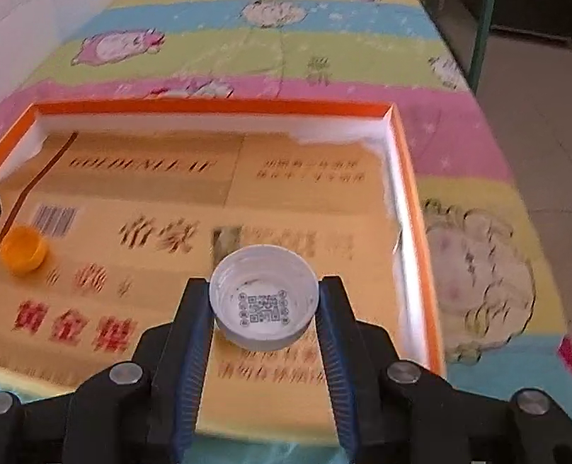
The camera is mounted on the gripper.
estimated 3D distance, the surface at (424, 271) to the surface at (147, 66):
0.359 metres
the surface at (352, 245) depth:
0.250 metres
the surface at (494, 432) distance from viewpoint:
0.068 metres
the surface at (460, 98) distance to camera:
0.371 metres
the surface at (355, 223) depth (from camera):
0.261 metres
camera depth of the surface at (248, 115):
0.315 metres
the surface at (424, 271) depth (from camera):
0.208 metres
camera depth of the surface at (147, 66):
0.420 metres
